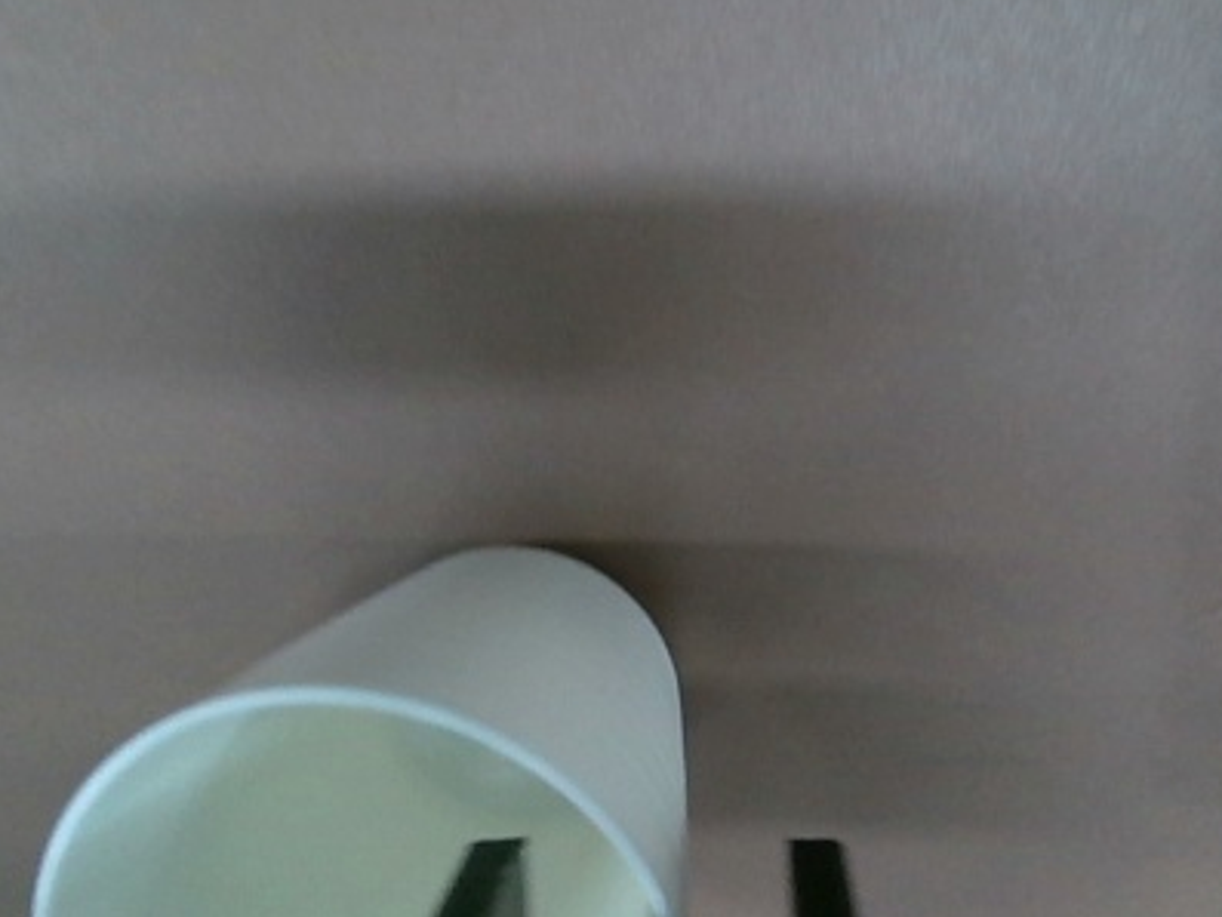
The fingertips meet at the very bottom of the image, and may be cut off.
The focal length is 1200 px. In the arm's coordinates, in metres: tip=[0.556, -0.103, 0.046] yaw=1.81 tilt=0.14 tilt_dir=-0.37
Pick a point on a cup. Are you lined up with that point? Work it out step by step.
Cup: at (373, 847)
Where the gripper would land: (654, 899)
Offset right in the picture ≈ -0.048 m
Offset up in the picture ≈ -0.006 m (measured parallel to the ground, though from here the point appears above the landing spot)
Picture right, in the arm's axes = (cos(yaw), sin(yaw)) = (cos(1.81), sin(1.81)) = (-0.237, 0.972)
Picture up, in the arm's axes = (-sin(yaw), cos(yaw)) = (-0.972, -0.237)
Move = offset right · picture right + offset up · picture up = -0.048 · (-0.237, 0.972) + (-0.006) · (-0.972, -0.237) = (0.017, -0.045) m
Target = tip + move = (0.556, -0.103) + (0.017, -0.045) = (0.573, -0.148) m
Distance to move = √(0.017² + (-0.045)²) = 0.048 m
Lined up (within 0.02 m)? 0.048 ≥ 0.02, so no
